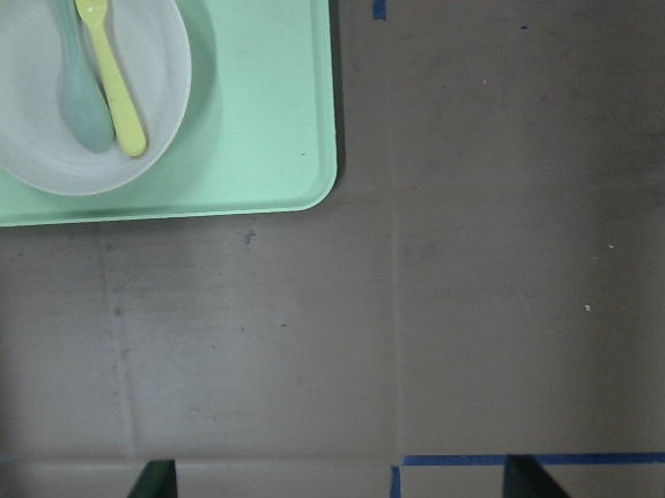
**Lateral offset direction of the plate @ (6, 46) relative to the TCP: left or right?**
left

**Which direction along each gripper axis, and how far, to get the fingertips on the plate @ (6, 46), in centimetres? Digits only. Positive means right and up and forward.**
(-25.2, 21.8, 29.8)

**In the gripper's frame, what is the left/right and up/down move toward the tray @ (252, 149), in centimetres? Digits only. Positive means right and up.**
(-5.1, 13.4)

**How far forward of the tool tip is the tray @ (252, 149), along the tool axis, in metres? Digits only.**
0.292

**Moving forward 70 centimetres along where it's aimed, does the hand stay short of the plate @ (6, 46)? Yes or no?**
No.

